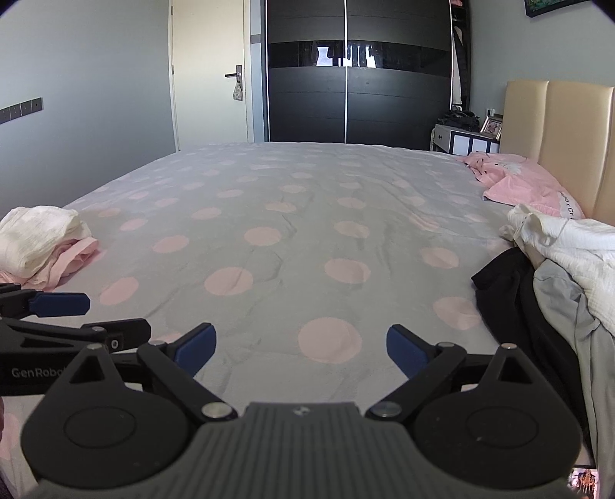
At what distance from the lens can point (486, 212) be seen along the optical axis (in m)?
0.682

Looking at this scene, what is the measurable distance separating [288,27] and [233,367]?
8.624 feet

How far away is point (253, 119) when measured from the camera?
2.330m

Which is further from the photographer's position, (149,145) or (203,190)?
(149,145)

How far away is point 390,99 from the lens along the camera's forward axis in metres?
2.052

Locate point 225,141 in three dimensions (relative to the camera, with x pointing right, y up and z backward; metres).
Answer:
(-0.731, 1.107, -2.485)

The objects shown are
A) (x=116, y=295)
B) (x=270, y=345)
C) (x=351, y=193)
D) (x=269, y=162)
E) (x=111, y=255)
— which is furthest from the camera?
(x=269, y=162)

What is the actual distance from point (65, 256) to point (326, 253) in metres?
0.504

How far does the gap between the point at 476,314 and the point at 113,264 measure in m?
0.612

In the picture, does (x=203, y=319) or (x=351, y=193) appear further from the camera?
(x=351, y=193)

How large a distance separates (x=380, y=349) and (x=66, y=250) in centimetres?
58.7

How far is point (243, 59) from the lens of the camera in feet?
6.691

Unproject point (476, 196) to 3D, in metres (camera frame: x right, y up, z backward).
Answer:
(0.563, 0.202, -0.800)

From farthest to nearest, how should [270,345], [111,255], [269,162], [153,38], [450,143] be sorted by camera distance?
[153,38], [450,143], [269,162], [111,255], [270,345]

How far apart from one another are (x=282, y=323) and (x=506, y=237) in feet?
1.777

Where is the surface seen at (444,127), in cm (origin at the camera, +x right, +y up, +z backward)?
(93.6, 86.9, -160.2)

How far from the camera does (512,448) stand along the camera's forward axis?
1.42 inches

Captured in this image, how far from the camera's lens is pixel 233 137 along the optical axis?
245.2 centimetres

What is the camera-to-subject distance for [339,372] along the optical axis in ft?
0.938

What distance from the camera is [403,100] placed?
203.0 centimetres

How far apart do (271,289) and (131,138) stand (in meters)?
2.319

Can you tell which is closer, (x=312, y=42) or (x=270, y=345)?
(x=270, y=345)

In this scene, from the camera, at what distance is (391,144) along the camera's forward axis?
7.328 feet
